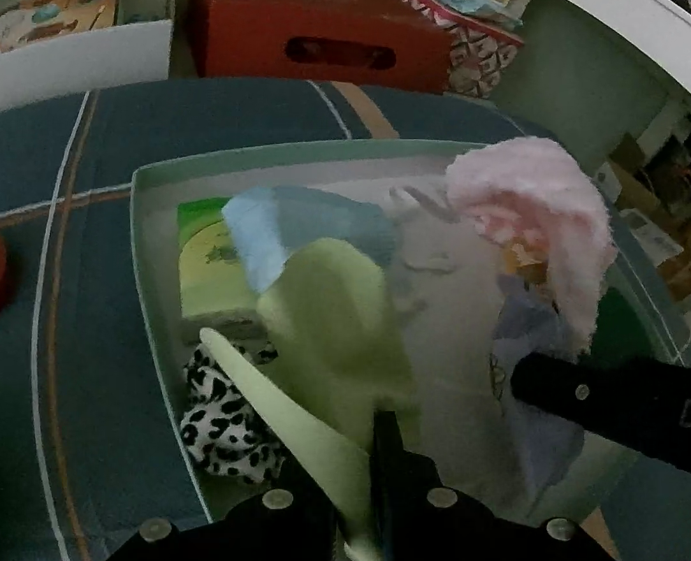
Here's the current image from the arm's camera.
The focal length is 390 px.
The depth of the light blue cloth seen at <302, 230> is 143 millimeters.
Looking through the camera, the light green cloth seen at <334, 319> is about 120 millimeters away.
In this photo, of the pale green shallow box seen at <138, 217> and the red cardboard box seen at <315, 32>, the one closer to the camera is the pale green shallow box.
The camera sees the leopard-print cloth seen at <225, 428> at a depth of 110 millimeters.
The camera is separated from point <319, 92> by 321 millimeters.
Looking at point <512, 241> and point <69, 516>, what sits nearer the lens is point <69, 516>.
